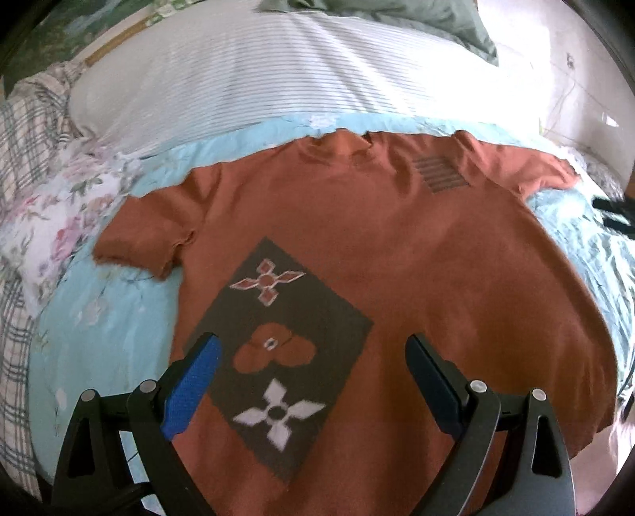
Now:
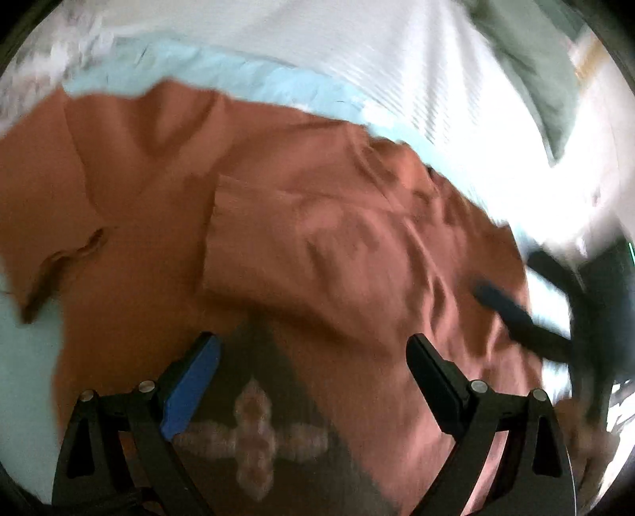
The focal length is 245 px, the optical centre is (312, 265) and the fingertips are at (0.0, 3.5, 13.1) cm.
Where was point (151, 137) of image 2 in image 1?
[199, 196]
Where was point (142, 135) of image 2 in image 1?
[194, 197]
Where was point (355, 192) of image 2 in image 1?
[313, 174]
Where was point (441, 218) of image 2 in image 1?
[385, 158]
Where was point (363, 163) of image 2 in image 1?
[311, 156]
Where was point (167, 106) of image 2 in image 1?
[200, 181]
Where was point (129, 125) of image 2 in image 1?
[184, 195]
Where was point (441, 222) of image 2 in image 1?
[385, 161]
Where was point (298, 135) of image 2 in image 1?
[271, 161]
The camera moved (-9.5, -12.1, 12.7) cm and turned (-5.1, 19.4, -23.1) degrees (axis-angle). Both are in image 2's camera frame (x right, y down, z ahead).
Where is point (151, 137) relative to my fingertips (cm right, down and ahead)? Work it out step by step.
In image 1: (199, 196)
Lens distortion: too large to triangulate
Depth ~ 13.1 cm
Right of the camera ~ -11.7 cm
Down from the camera ~ -9.3 cm
Offset = (right, down, depth) - fingertips = (-11.7, -9.3, 13.1) - (0.0, 3.5, 13.1) = (-11.7, -12.8, 0.0) cm
Between the fingers? no
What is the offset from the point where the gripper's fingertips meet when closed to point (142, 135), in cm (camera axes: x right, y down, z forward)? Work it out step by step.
In image 1: (194, 197)
Lens distortion: too large to triangulate
Depth ~ 13.0 cm
Right of the camera ~ -12.7 cm
Down from the camera ~ -9.7 cm
Offset = (right, down, depth) - fingertips = (-12.7, -9.7, 13.0) - (0.0, 3.5, 13.1) = (-12.7, -13.2, -0.1) cm
Between the fingers? no
